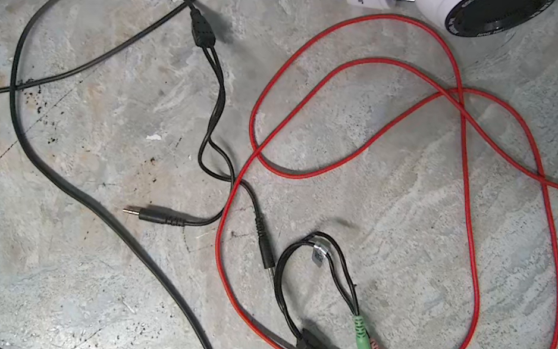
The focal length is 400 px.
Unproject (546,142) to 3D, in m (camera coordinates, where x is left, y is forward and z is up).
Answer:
(-0.194, 0.284, 0.022)

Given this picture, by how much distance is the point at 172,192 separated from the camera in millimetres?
304

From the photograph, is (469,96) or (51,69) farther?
(51,69)

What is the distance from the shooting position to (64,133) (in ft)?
1.03

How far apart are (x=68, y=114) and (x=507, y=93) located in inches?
13.16

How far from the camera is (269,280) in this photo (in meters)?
0.29

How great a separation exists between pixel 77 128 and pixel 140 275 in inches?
4.62

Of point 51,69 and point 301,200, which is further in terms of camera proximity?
point 51,69

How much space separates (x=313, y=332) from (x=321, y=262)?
0.147ft

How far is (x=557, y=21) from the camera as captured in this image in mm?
291

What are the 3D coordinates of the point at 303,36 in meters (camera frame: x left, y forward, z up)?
(-0.020, 0.307, 0.101)

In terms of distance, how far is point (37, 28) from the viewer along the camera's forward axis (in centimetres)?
32.6

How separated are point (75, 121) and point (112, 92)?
3.6 centimetres

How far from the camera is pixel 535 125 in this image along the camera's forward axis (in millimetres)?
286

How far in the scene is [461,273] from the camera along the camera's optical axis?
0.28 meters

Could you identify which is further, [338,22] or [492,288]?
[338,22]

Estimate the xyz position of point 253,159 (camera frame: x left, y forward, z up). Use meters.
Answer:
(0.018, 0.301, 0.011)

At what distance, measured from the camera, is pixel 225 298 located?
29.3cm

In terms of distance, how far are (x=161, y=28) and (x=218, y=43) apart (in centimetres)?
4.8

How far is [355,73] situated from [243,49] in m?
0.09

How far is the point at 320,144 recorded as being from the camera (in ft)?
0.98
